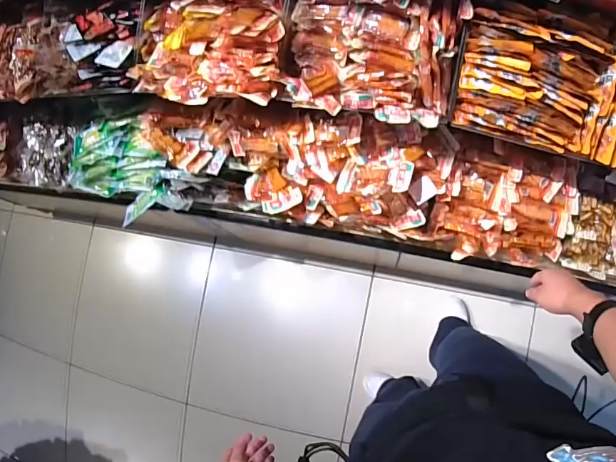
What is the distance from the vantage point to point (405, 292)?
1.454 meters

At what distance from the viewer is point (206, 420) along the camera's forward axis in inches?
60.14

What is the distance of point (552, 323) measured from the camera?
141.5 centimetres

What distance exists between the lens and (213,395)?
1561 millimetres

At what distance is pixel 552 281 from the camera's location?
1.955ft

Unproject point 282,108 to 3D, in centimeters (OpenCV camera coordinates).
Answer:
(-5.5, -24.4, 85.7)

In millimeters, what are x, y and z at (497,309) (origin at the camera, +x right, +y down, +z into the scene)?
(657, 266, 1410)

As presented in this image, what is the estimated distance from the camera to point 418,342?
1.380 meters

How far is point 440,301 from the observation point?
1403 millimetres

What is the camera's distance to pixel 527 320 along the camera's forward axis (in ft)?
4.676

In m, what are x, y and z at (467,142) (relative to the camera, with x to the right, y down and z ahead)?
(0.314, -0.184, 0.833)

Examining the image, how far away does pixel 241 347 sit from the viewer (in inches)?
69.56
